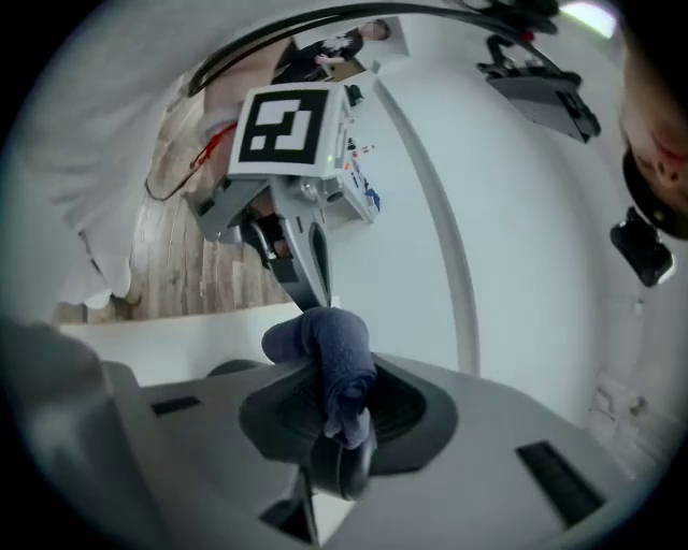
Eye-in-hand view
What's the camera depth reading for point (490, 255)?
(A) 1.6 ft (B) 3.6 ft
B

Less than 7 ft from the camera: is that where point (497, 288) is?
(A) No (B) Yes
B

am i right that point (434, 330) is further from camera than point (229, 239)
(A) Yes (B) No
A

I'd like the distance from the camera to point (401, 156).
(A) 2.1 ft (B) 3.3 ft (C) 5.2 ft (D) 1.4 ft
C

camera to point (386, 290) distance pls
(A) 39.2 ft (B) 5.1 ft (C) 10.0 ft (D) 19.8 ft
B

